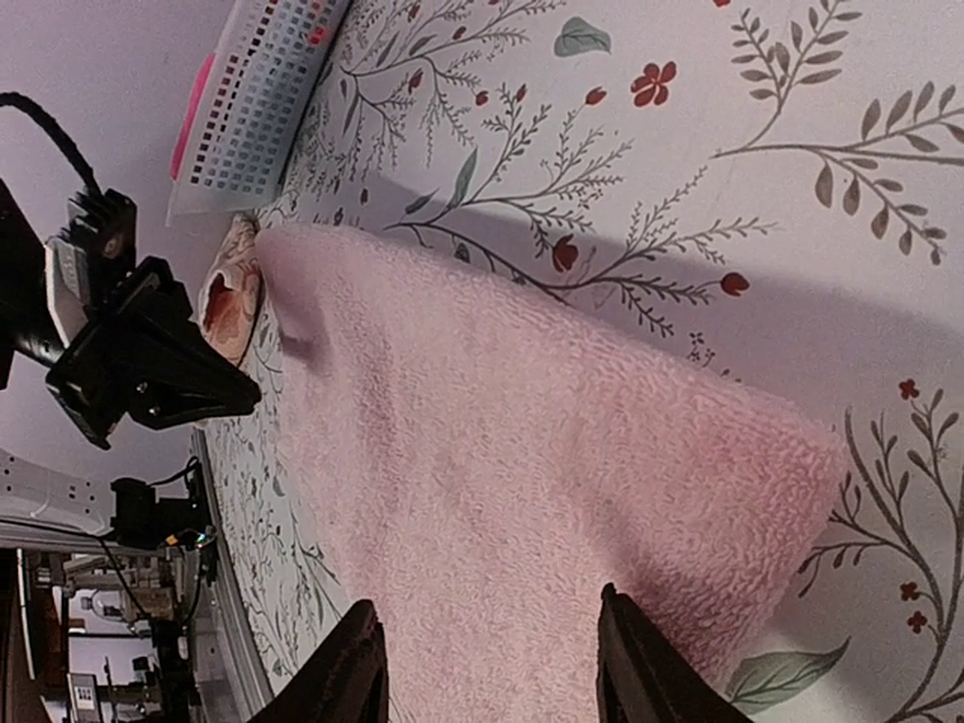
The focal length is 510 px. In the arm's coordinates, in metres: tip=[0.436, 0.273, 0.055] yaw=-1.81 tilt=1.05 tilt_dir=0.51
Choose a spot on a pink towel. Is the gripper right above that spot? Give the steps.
Pink towel: pixel (500, 458)
Where the gripper would land: (587, 595)
Gap right in the picture ≈ -0.031 m
Gap up in the picture ≈ 0.036 m
Picture right, in the arm's axes = (cos(yaw), sin(yaw)) = (cos(-1.81), sin(-1.81)) = (-0.237, -0.972)
Picture up, in the arm's axes = (-sin(yaw), cos(yaw)) = (0.972, -0.237)
Move = gap right * picture right + gap up * picture up = -0.031 * (-0.237, -0.972) + 0.036 * (0.972, -0.237) = (0.042, 0.022) m
New position = tip + move = (0.436, 0.273) + (0.042, 0.022) = (0.478, 0.295) m
Length of the move = sqrt(0.042^2 + 0.022^2) = 0.047 m
Lined up (within 0.02 m)? 0.047 >= 0.02, so no
